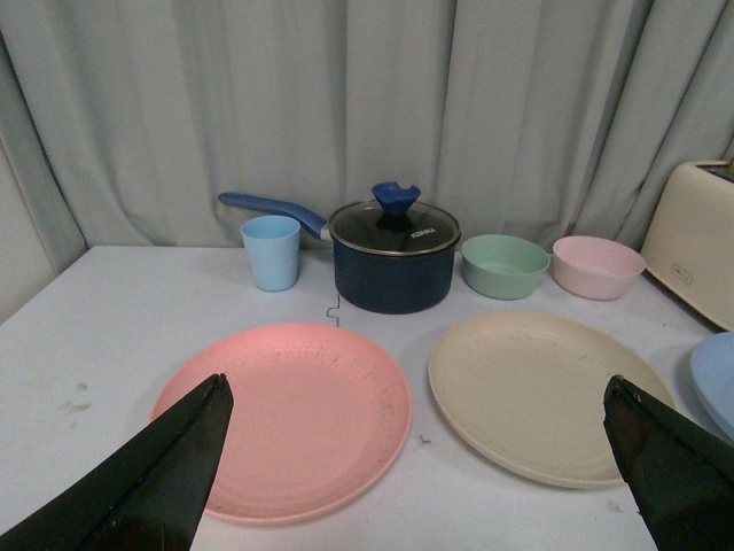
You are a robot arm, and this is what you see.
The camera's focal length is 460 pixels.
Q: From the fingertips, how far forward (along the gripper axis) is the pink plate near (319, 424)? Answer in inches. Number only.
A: 8.5
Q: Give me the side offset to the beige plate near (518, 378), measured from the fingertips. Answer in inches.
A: right: 5.8
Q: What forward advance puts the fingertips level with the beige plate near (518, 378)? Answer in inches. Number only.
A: 11.0
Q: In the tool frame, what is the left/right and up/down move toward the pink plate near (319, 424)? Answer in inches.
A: left: 2.0, then down: 9.8
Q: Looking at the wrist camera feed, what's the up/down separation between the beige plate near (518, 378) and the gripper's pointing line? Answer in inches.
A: down: 9.8
